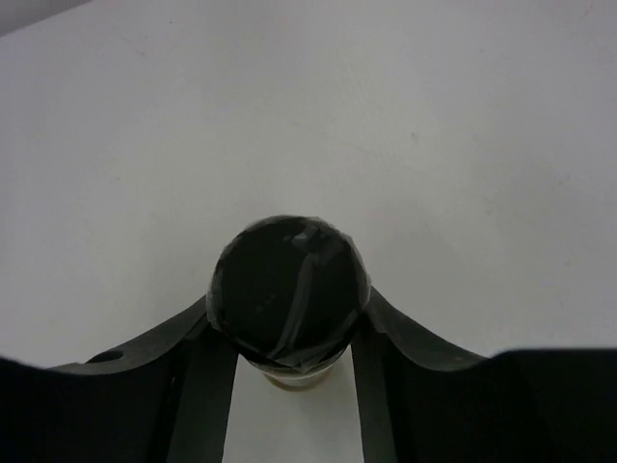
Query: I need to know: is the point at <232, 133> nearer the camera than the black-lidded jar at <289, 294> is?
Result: No
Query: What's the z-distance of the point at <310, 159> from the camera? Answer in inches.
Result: ~9.2 in
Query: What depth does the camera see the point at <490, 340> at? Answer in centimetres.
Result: ~18.1 cm
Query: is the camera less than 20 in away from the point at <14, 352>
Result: Yes
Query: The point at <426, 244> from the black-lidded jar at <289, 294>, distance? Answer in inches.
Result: ~4.9 in
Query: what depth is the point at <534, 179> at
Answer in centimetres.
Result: ~20.6 cm
